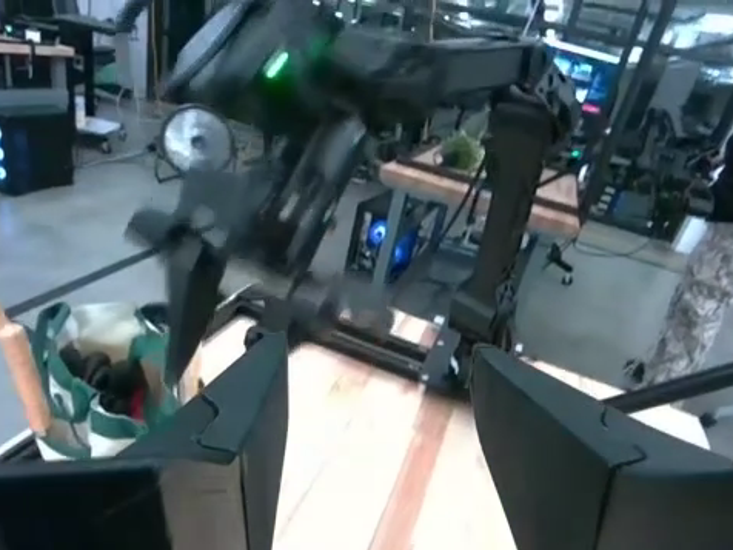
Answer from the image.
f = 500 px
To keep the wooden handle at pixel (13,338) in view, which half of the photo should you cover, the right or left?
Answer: right
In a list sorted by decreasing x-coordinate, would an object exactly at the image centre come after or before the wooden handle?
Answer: before
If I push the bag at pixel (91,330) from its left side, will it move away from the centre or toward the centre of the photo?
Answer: toward the centre
